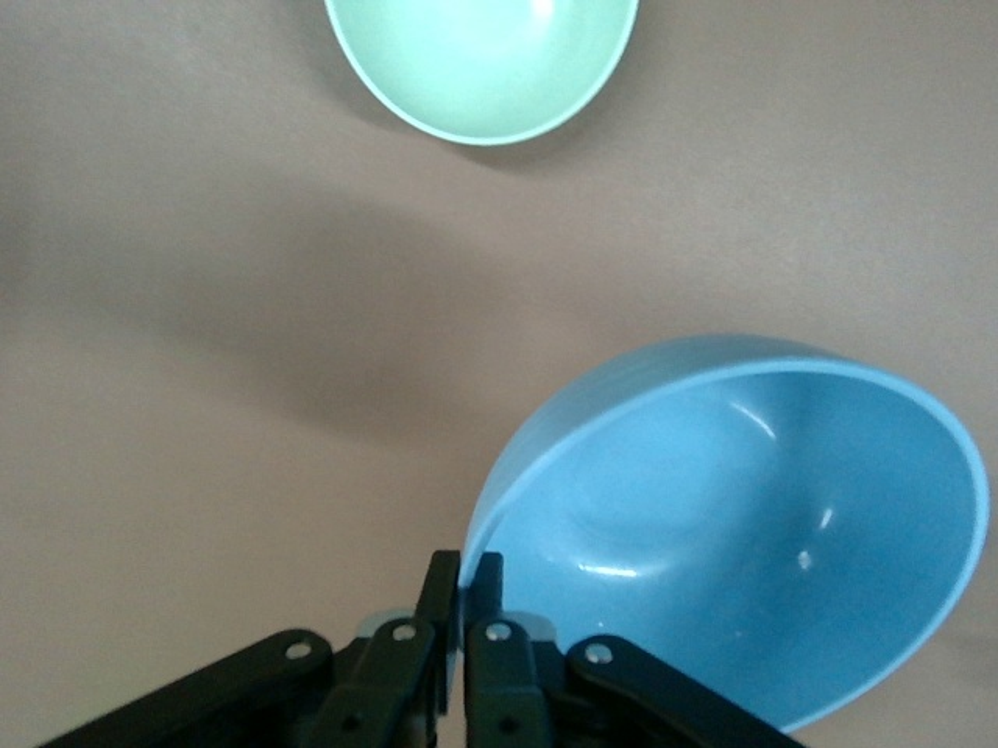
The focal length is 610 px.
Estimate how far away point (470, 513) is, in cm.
40.5
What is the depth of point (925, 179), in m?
0.353
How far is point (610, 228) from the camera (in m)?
0.348
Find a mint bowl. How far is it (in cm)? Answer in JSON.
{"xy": [481, 63], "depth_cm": 30.5}
